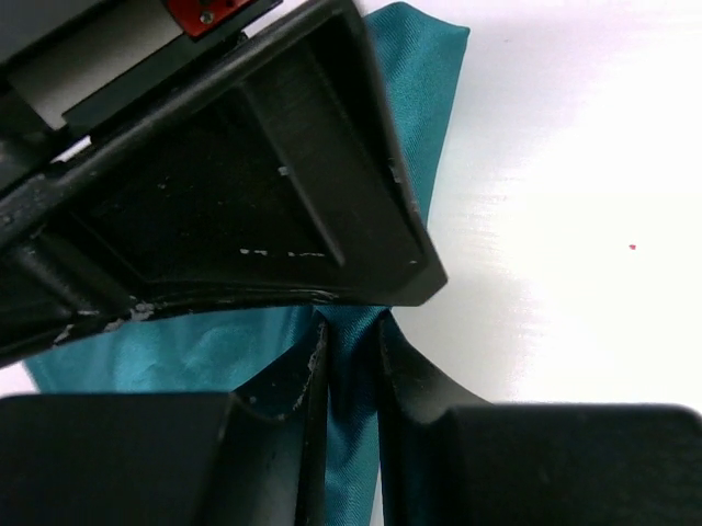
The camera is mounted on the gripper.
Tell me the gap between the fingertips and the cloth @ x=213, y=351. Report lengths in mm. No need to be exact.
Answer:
66
